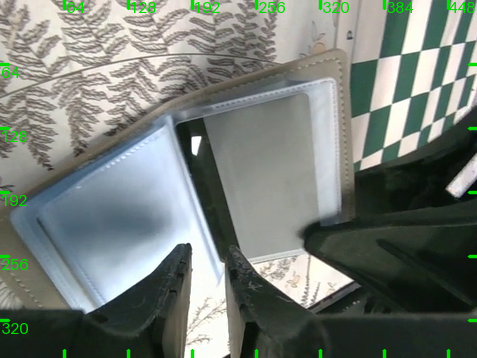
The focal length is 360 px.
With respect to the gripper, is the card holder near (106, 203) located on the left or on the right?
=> left
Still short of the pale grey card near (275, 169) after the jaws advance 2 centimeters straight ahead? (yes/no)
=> yes
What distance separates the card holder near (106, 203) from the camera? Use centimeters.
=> 13.5 centimeters
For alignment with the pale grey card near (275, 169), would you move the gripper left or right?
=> right
